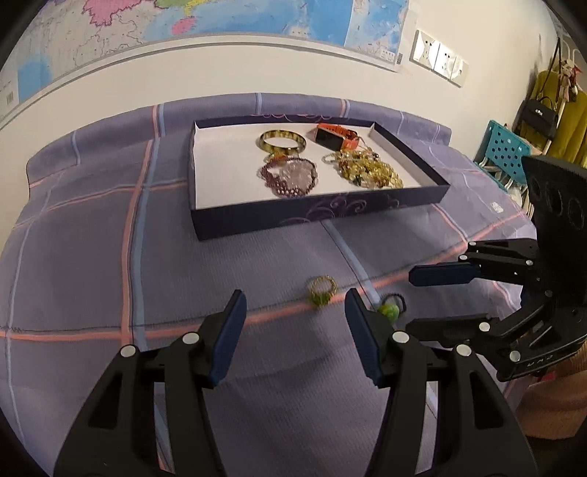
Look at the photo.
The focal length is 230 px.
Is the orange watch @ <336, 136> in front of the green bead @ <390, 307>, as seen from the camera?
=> No
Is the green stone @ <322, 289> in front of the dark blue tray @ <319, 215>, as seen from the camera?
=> Yes
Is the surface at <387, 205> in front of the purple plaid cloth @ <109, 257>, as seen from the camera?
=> No
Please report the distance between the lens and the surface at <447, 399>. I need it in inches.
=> Around 1.9 in
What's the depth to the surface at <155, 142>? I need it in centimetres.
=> Around 24.8 cm
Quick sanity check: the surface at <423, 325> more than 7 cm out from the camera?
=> Yes
